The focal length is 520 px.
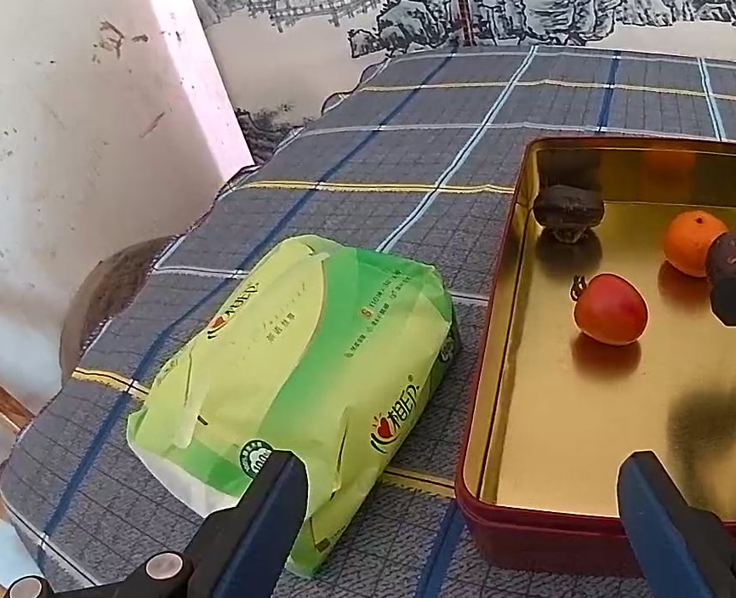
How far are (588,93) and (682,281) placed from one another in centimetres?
28.4

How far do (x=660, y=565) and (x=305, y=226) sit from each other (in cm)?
33.9

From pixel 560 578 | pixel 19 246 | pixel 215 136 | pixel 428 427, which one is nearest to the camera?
pixel 560 578

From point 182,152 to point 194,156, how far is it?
33 mm

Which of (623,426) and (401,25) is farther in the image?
(401,25)

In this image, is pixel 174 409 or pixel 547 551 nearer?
pixel 547 551

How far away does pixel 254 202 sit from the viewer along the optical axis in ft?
1.423

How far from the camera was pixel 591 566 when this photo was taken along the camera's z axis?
14.9 cm

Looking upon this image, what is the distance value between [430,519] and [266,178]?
0.353m

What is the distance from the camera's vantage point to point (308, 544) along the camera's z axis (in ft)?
0.588

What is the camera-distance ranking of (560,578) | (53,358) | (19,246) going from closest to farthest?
(560,578), (19,246), (53,358)

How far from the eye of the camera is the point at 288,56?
85.7 centimetres

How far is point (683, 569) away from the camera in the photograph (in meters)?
0.066

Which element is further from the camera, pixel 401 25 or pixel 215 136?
pixel 215 136

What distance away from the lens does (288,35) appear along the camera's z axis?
2.707 feet

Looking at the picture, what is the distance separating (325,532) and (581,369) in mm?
135

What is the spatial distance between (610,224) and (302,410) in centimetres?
22.0

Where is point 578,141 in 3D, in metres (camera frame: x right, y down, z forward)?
(0.123, -0.097, 0.287)

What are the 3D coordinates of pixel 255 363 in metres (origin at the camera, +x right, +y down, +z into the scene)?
(-0.042, 0.024, 0.192)

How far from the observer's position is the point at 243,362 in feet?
0.633

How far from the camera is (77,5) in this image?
2.314ft

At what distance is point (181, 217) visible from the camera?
3.339 feet

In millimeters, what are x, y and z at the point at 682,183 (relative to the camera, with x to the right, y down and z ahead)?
(192, -75, 278)
